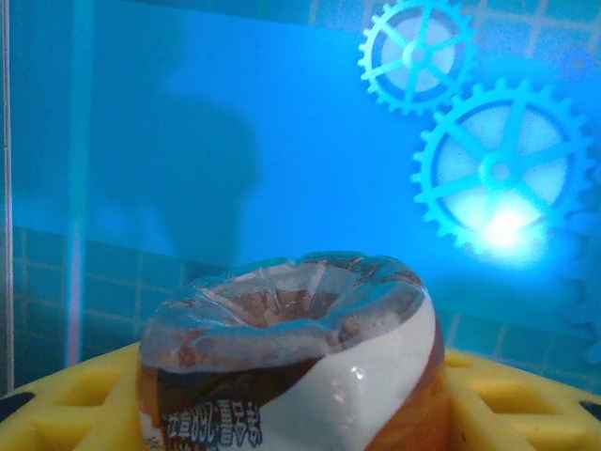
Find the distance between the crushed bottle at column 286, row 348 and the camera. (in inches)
2.1 inches
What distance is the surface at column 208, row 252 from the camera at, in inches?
11.9 inches
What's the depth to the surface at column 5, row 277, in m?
0.321 meters
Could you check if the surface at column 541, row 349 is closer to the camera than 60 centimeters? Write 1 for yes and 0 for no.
1
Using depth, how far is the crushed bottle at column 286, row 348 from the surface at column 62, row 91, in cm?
32.5 centimeters
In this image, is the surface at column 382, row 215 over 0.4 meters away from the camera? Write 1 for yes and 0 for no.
0
